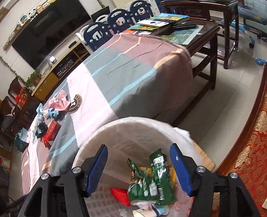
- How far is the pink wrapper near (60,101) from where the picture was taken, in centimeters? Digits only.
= 40.3
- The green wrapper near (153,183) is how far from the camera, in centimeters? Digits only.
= 23.6
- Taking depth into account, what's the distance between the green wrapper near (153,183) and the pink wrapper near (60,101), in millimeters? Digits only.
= 420
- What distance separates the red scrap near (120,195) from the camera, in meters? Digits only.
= 0.272
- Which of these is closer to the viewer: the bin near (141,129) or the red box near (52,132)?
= bin
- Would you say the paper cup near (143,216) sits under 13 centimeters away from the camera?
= nope
